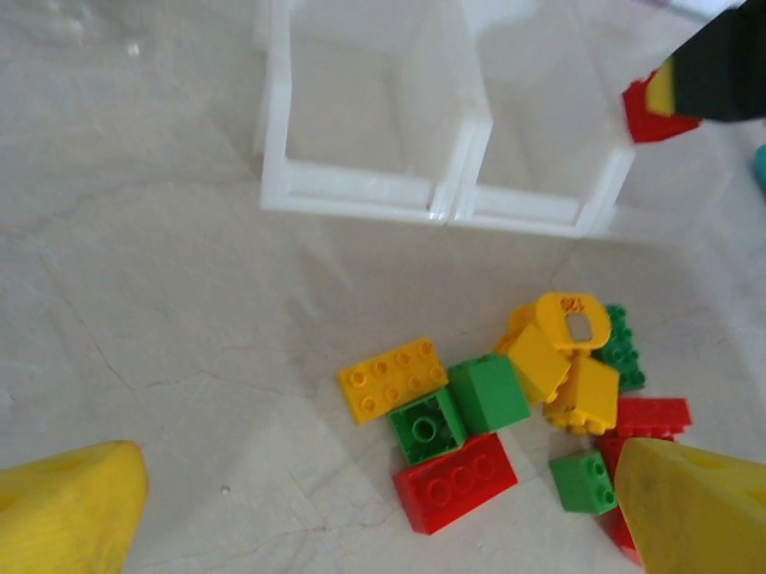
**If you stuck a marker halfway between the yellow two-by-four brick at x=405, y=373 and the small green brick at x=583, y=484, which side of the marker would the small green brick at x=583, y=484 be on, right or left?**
right

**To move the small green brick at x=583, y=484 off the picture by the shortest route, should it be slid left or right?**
right

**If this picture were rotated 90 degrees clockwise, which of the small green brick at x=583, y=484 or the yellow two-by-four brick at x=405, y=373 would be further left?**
the small green brick

